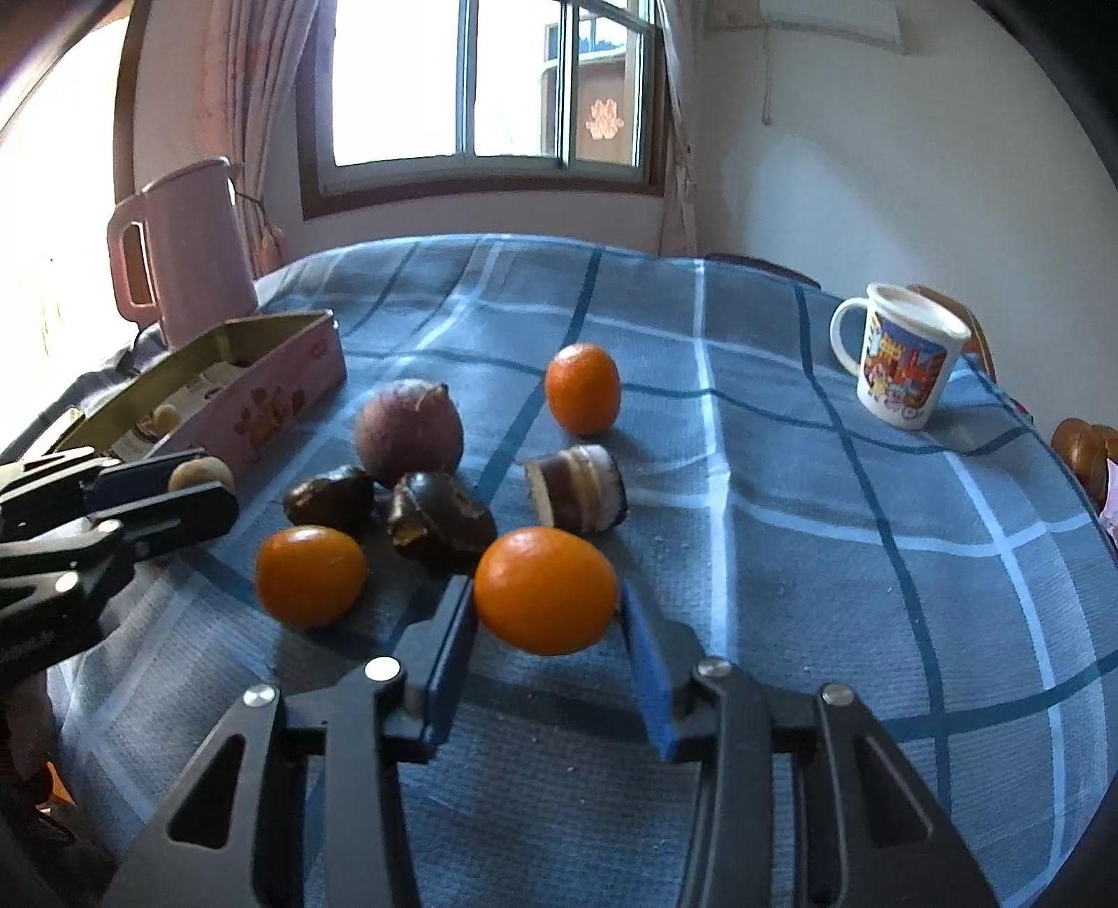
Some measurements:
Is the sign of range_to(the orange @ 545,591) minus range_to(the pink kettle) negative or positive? negative
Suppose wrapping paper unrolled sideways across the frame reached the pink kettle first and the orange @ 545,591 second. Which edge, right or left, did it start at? left
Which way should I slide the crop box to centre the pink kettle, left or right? left
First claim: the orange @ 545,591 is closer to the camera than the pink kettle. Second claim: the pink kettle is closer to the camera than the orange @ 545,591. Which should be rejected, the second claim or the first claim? the second claim
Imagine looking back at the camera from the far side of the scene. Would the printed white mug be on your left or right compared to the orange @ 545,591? left
